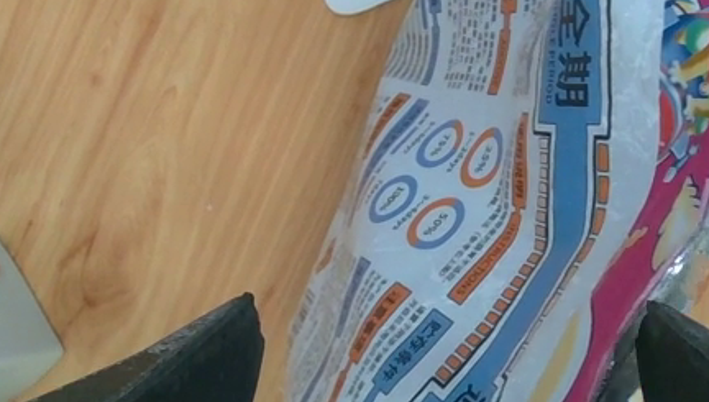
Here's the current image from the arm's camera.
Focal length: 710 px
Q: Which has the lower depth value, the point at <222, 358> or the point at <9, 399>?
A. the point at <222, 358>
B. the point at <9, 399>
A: A
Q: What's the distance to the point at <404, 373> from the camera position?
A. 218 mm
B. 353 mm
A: A
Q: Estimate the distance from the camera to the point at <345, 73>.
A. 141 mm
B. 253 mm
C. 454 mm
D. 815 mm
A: C
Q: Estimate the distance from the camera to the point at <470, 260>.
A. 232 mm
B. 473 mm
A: A
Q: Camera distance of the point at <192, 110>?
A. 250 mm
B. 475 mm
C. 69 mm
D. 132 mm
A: B
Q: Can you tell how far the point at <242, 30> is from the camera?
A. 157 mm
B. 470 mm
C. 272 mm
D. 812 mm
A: B
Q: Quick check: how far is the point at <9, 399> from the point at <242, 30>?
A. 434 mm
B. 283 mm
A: B
